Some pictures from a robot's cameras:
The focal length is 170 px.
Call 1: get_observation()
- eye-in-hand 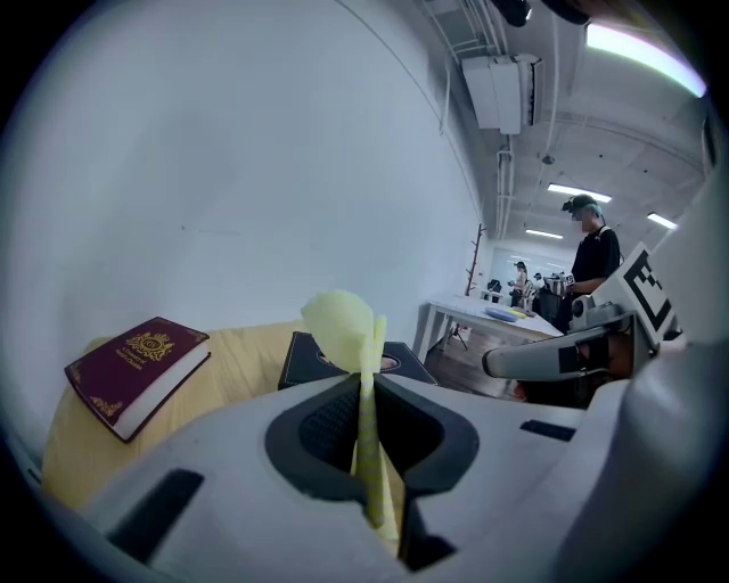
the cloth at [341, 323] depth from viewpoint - 11.8 centimeters
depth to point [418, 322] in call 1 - 129.3 centimeters
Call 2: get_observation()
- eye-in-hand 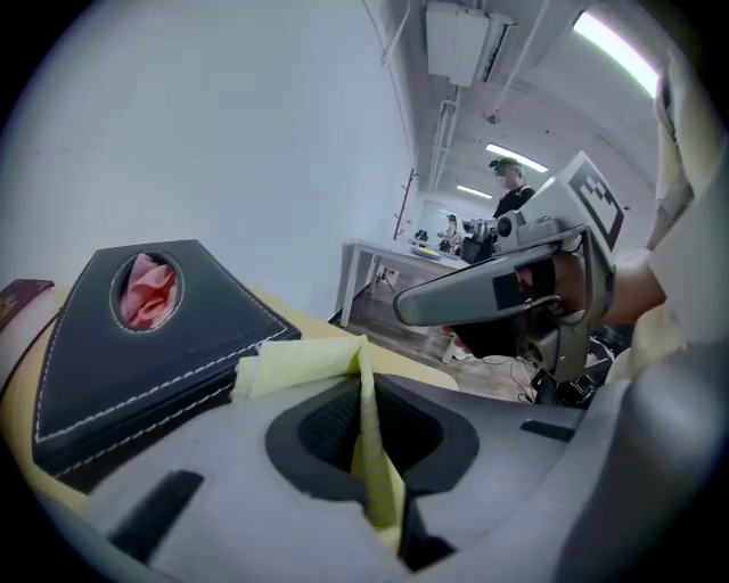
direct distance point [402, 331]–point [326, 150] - 159.3 centimeters
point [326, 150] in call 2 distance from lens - 64.1 centimeters
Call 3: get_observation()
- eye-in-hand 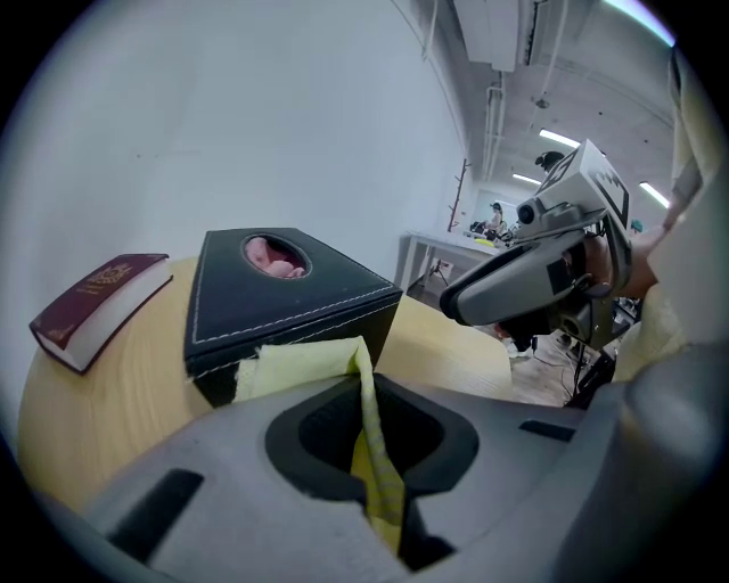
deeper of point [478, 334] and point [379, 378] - point [478, 334]
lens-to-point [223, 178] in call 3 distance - 28.7 centimeters
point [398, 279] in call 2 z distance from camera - 303.5 centimeters
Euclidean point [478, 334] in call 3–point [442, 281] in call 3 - 241.6 centimeters
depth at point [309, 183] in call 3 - 48.2 centimeters
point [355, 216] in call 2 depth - 118.6 centimeters
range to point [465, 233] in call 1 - 194.4 centimeters
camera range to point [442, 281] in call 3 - 245.0 centimeters
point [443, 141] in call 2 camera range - 248.5 centimeters
